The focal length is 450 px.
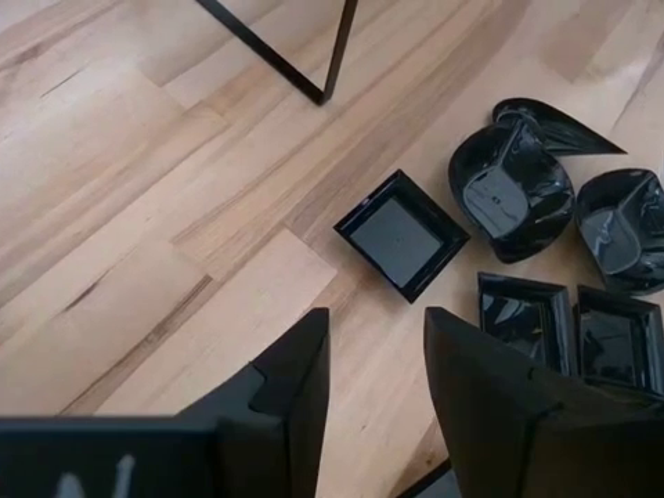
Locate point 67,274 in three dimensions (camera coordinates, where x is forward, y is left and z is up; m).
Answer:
(0.231, 0.136, -0.013)

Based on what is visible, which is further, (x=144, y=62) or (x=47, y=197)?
(x=144, y=62)

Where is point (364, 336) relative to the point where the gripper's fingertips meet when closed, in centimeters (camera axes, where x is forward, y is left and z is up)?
(14.3, -0.6, -2.9)

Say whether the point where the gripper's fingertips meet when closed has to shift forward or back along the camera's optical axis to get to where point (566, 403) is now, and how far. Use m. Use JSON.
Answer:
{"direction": "back", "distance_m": 0.049}

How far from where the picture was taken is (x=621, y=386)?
10.44 inches

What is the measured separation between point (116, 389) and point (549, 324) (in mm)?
243

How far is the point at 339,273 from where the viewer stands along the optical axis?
26.3 cm

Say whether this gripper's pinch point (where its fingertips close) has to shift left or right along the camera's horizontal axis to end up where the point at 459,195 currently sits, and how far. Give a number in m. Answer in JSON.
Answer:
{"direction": "right", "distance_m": 0.067}

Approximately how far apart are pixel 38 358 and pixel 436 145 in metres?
0.267

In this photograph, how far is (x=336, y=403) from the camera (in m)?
0.235

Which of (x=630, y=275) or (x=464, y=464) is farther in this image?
(x=630, y=275)

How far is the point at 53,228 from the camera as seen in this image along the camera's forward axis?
9.35 inches

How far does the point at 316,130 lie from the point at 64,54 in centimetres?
16.1

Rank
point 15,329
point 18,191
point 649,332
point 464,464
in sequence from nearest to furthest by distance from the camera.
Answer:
point 464,464
point 15,329
point 18,191
point 649,332

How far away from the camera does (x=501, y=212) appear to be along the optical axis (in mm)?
277

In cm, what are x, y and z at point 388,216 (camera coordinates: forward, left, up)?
(27.5, -3.4, 2.0)

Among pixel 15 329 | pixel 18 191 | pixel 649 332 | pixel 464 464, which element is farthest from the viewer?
pixel 649 332

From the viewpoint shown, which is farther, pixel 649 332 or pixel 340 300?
pixel 649 332

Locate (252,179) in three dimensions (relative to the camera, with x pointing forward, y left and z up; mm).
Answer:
(274, 48, 42)

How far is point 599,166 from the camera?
13.43 inches

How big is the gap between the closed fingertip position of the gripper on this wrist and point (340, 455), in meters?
0.145

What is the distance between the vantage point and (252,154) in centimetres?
28.0

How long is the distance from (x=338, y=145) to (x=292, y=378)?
24.3 centimetres

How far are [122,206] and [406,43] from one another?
0.787ft

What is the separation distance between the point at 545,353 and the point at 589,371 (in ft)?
0.097

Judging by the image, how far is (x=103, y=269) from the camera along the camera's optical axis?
236 mm

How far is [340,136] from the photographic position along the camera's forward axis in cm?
29.9
